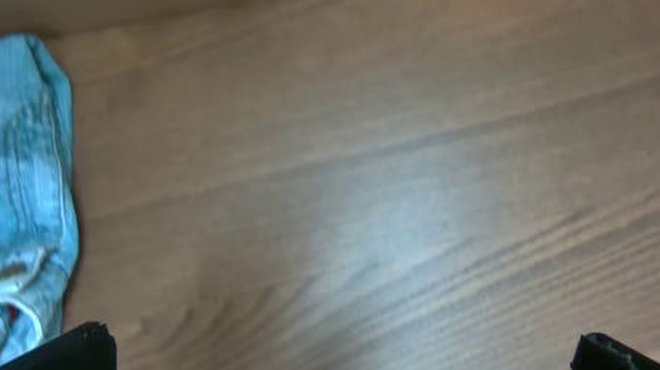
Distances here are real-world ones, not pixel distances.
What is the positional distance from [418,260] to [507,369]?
0.107m

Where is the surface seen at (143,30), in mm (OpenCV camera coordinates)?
(-164, -137, 427)

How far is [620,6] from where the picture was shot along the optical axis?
1.441 ft

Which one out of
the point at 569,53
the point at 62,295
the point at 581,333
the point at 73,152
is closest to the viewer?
the point at 62,295

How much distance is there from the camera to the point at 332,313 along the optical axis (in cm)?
37.3

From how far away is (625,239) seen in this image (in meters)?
0.388

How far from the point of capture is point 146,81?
1.365 feet

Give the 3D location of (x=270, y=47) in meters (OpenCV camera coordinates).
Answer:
(-0.052, -0.121, 0.425)

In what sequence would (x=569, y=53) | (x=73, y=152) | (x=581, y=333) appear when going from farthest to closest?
1. (x=569, y=53)
2. (x=73, y=152)
3. (x=581, y=333)

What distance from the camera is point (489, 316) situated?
373mm

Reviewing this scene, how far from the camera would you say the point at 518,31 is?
16.98 inches

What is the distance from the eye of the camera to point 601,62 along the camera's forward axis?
42.5 centimetres

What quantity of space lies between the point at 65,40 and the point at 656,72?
1.740 ft

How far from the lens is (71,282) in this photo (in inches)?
14.83

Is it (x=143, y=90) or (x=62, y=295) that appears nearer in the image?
(x=62, y=295)

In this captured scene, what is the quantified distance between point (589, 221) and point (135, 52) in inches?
16.34

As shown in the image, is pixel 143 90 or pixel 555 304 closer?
pixel 555 304

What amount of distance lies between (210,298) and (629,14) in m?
0.455

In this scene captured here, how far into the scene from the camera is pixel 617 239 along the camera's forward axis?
15.28 inches

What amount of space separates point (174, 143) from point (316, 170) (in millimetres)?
120

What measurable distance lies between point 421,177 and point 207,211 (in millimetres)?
177

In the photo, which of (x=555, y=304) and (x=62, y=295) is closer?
(x=62, y=295)

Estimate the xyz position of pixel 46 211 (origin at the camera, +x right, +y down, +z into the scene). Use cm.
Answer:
(-20.6, 1.9, 35.4)
